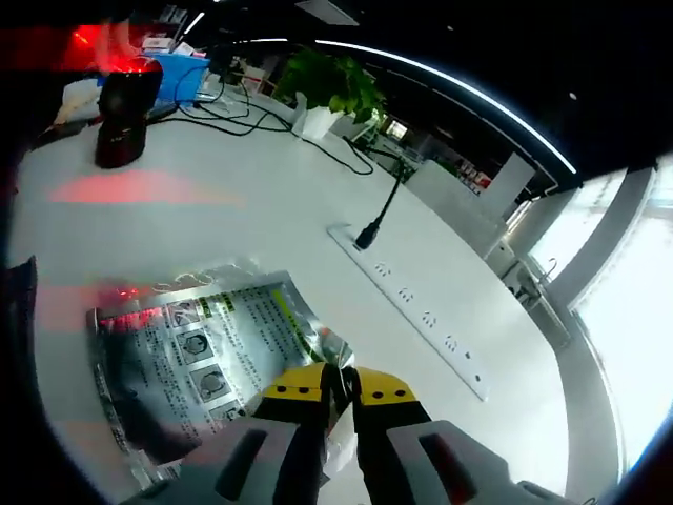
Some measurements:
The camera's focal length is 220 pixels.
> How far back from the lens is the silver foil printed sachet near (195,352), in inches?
3.6
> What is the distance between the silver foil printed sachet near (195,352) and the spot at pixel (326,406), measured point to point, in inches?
3.0
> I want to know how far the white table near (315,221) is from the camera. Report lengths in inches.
10.9
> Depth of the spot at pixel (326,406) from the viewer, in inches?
2.9
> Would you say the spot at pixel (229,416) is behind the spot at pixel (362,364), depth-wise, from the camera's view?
No
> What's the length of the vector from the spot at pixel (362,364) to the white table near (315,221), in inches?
7.2
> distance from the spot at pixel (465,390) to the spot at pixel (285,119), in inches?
35.4
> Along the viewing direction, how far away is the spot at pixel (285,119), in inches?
26.8
